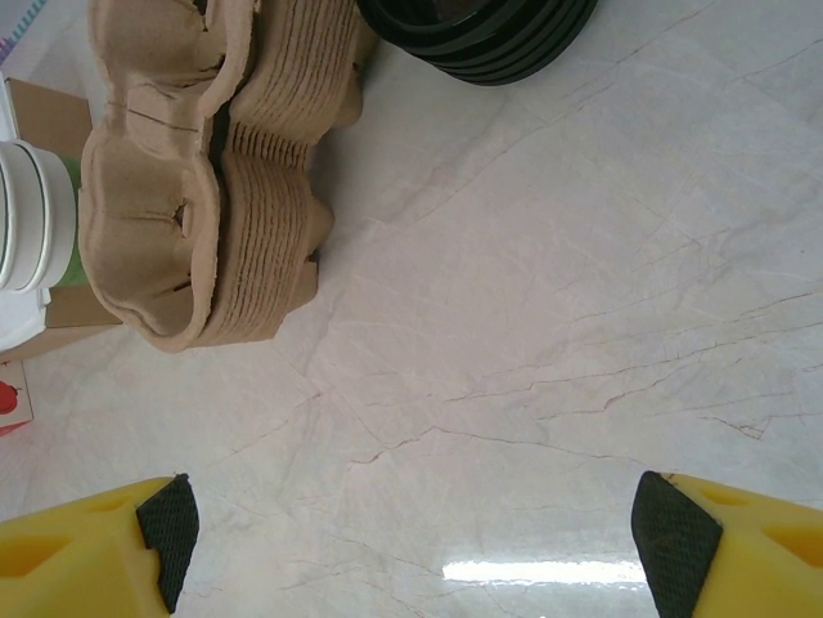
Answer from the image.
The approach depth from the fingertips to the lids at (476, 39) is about 143 millimeters.
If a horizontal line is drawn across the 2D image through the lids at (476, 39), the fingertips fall below it.
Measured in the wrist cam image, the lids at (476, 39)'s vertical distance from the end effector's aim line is 80 millimeters up.
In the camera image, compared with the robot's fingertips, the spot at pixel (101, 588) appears lower.
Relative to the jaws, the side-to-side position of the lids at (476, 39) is 24 millimeters to the right.
